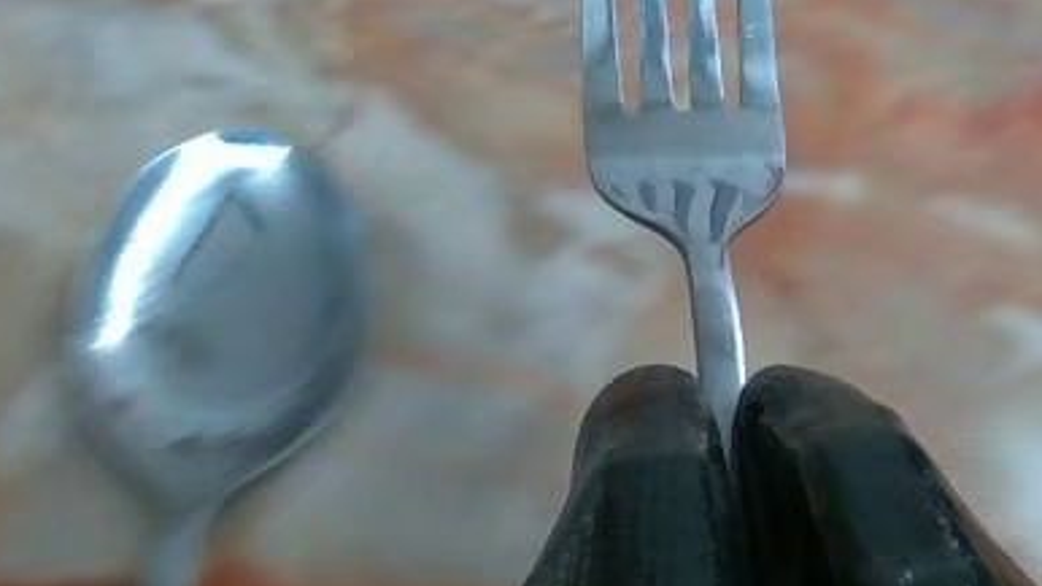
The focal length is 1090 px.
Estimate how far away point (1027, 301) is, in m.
0.169
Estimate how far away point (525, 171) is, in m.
0.179
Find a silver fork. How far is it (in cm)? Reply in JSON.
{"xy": [695, 171], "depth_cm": 13.5}
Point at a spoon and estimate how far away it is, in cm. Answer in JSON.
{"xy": [220, 311], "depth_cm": 13.5}
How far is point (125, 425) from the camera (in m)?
0.128
